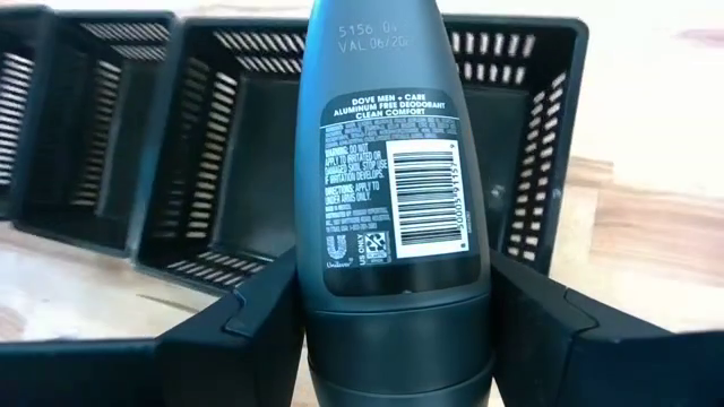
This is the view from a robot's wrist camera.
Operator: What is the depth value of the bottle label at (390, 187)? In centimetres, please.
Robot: about 7.4 centimetres
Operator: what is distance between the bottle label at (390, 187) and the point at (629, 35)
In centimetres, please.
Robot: about 20.6 centimetres
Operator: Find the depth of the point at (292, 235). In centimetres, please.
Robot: about 24.8 centimetres
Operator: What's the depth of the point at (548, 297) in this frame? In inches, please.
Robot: about 2.8 inches
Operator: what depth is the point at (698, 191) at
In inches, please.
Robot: about 7.3 inches
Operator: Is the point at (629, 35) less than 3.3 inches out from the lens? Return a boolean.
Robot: false
